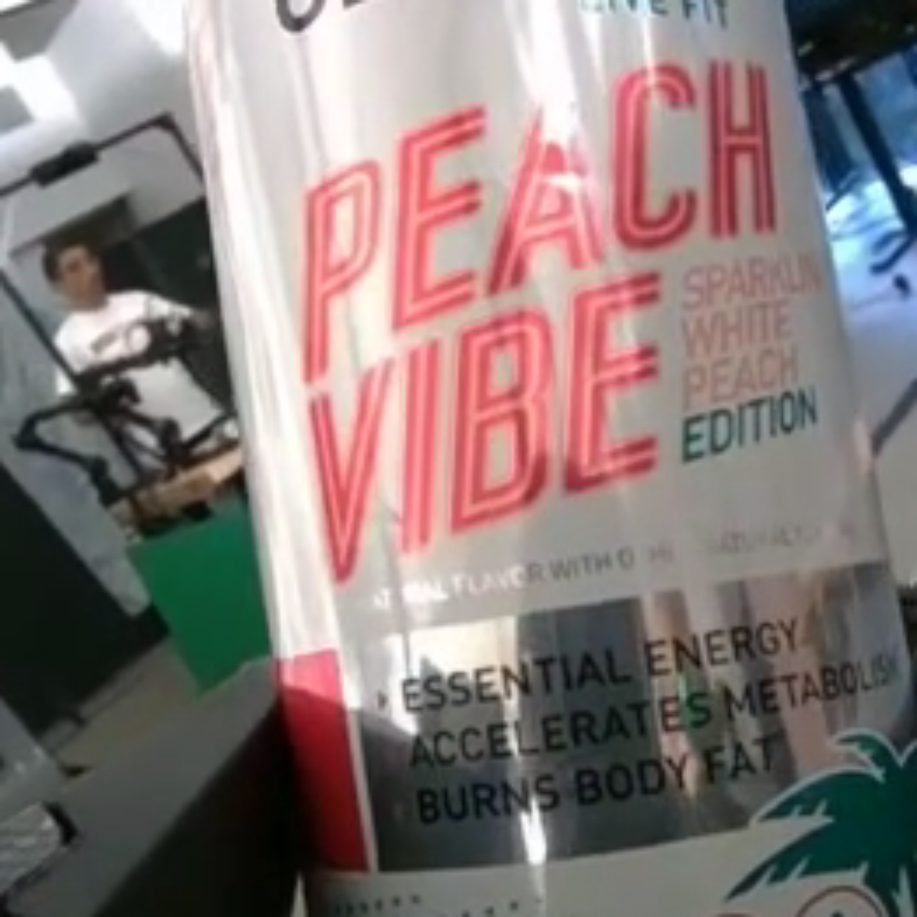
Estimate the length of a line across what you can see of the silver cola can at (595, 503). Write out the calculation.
True span ≈ 4.9 cm
Endpoints: (260, 549), (870, 466)
Span in the image = √((870 - 260)² + (549 - 466)²) = 616 px
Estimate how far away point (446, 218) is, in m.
0.083
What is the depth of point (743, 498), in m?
0.082
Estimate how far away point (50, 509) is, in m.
3.876
